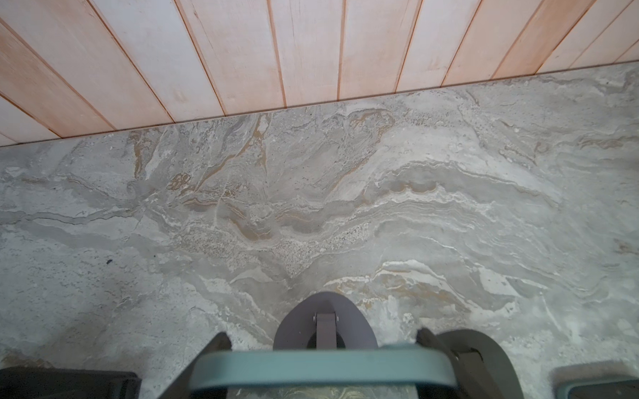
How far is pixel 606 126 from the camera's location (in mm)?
278

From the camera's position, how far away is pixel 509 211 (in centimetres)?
24.1

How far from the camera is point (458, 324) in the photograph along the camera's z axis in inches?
8.00

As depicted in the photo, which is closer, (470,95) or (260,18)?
(260,18)

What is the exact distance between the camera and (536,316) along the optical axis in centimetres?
20.5

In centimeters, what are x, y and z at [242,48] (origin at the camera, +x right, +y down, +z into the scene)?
(-7.8, -14.2, 24.8)

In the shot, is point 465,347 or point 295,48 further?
point 295,48

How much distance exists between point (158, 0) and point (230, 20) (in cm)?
5.6

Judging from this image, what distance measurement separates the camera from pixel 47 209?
0.809ft

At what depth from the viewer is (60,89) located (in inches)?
9.98

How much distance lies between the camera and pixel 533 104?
0.291 meters

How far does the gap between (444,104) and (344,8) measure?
0.153m

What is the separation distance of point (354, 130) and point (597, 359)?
28.8 cm

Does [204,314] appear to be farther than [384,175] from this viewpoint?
No

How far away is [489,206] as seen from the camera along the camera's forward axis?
0.798 ft

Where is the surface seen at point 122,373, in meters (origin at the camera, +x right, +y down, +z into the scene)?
(-0.155, 0.128, 0.187)

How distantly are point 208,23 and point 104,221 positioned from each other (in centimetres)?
20.5
